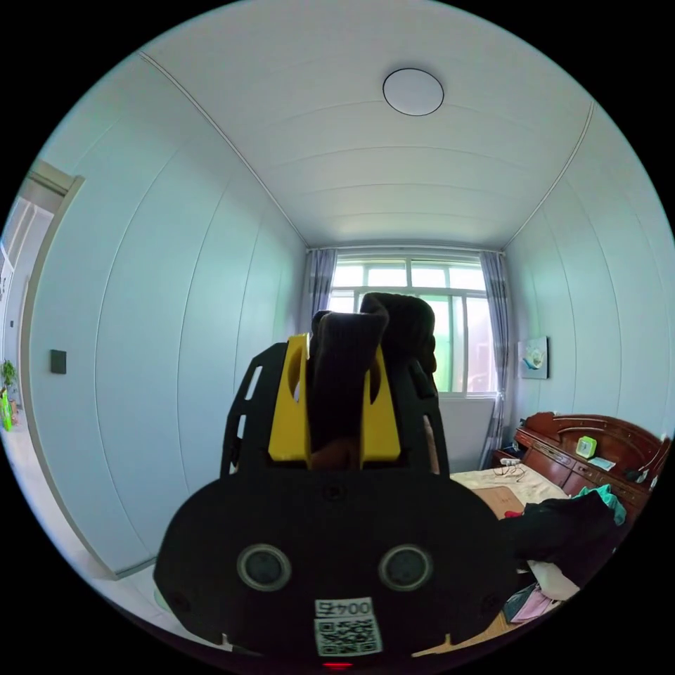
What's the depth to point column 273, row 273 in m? Approximately 2.76 m.
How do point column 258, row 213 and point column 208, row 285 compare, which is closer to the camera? Point column 208, row 285.
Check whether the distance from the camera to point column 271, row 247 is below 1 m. Nope.
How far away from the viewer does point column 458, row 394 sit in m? Approximately 2.71 m.
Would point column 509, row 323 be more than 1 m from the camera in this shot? Yep.
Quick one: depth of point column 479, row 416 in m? Approximately 2.52 m.
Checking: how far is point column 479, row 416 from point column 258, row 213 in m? Approximately 4.40 m.
